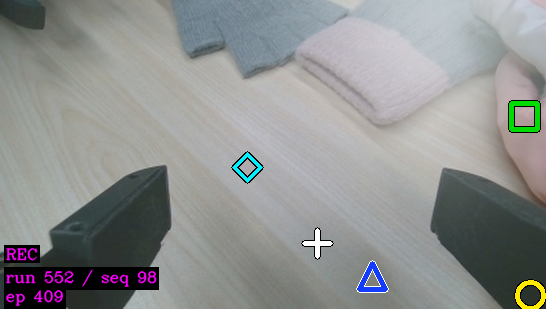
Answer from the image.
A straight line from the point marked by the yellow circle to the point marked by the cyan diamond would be 11.4 centimetres long.
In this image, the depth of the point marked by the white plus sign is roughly 12.6 centimetres.
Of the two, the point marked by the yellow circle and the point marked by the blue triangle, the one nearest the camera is the point marked by the yellow circle.
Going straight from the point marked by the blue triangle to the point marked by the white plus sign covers 2.6 centimetres.
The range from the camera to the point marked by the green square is 12.5 centimetres.
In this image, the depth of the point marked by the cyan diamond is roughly 14.9 centimetres.
